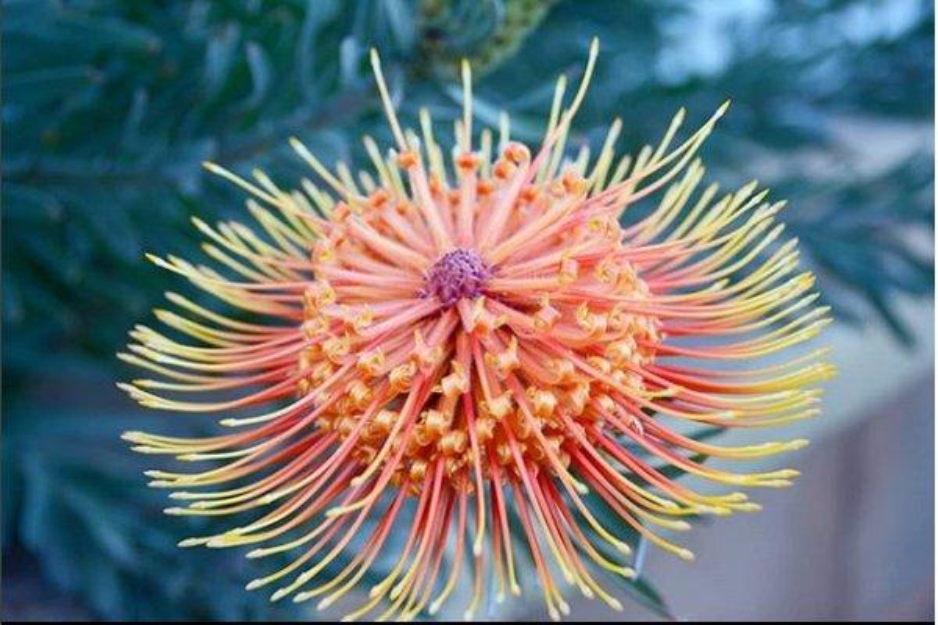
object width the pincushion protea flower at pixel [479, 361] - 4.0 in
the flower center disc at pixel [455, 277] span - 0.4 in
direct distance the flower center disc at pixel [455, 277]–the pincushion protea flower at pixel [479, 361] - 0.5 in
